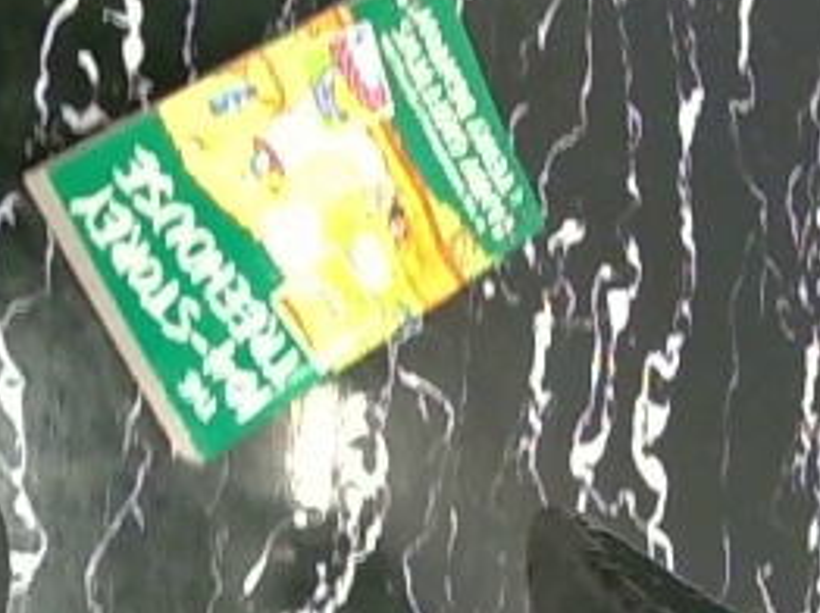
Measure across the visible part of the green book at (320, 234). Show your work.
Actual span ≈ 12.9 cm
Edges: (228, 68), (380, 341)
Apparent span = √((380 - 228)² + (341 - 68)²) = 312 px
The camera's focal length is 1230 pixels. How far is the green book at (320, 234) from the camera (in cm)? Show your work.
Depth = focal length × actual span / apparent span = 1230 × 12.9 / 312 = 50.9 cm
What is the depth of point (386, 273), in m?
0.517
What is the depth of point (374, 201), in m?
0.512
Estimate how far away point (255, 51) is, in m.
0.494
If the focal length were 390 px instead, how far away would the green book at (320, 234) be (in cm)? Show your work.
Depth = focal length × actual span / apparent span = 390 × 12.9 / 312 = 16.1 cm
